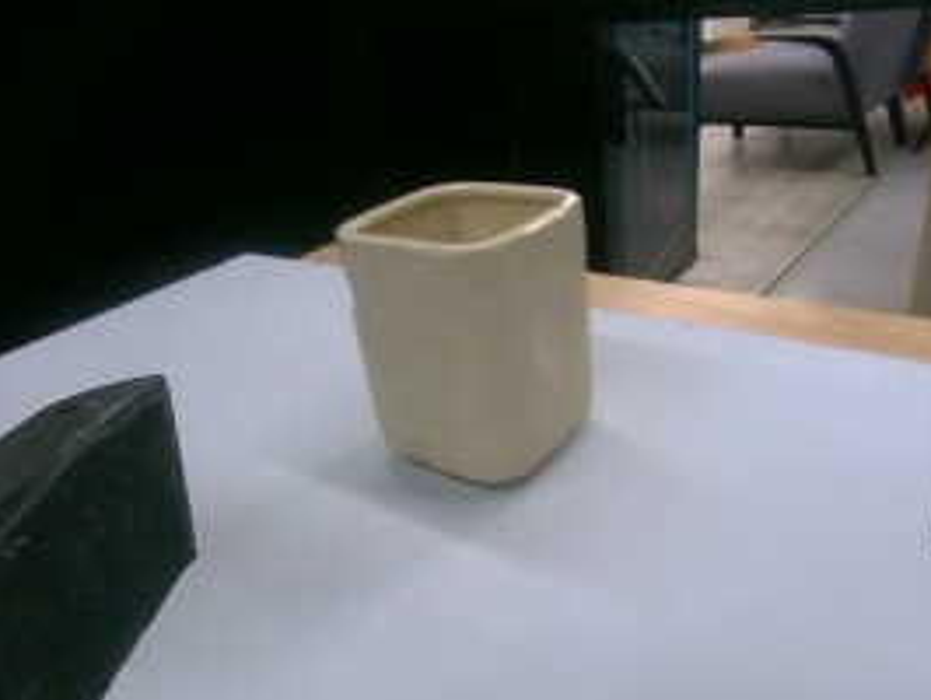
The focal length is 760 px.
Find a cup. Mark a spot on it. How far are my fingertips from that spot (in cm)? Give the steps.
Where the fingertips would meet: at (570, 464), depth ≈ 11.2 cm
Cup: at (463, 257), depth ≈ 26.6 cm
Ahead = object depth − fingertip depth = 26.6 − 11.2 = 15.4 cm
Right of the fingertips ≈ -2.5 cm
Down from the fingertips ≈ -6.3 cm
Distance = √(ahead² + right² + down²) = √(15.4² + (-2.5)² + (-6.3)²) = 16.8 cm
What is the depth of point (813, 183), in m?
2.951
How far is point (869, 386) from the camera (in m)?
0.368
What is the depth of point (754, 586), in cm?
26.4
